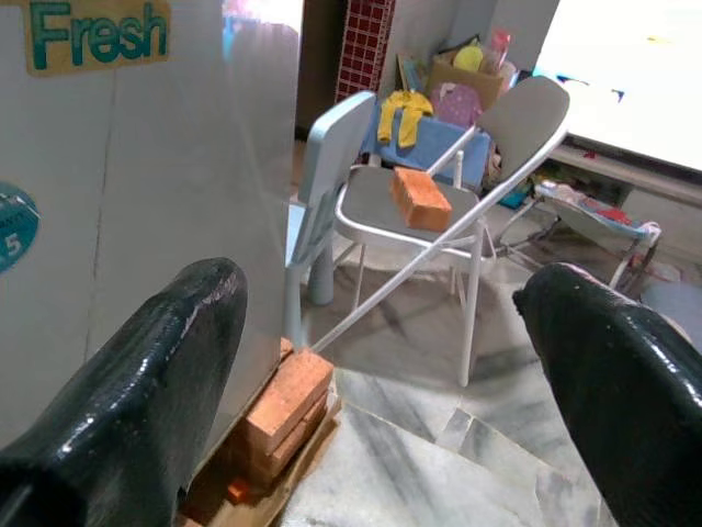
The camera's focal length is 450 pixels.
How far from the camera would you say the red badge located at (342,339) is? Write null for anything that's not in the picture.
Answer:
null
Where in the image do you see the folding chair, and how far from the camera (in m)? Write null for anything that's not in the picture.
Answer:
(375,202), 1.068 m
